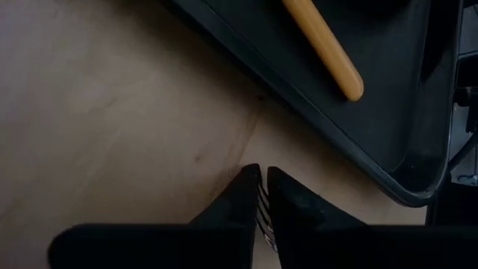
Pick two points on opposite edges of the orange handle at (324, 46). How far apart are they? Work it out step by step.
Real size ≈ 1.2 cm
Edge pixels: (316, 52), (336, 39)
Apparent size = √((336 − 316)² + (52 − 39)²) = 24 px
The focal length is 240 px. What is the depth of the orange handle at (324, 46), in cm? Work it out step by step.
Depth = focal length × real size ÷ apparent size = 240 × 1.2 ÷ 24 = 12.0 cm
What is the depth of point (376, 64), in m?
0.17
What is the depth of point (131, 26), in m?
0.08
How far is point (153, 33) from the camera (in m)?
0.09
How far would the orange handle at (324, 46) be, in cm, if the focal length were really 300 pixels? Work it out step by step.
Depth = focal length × real size ÷ apparent size = 300 × 1.2 ÷ 24 = 15.0 cm
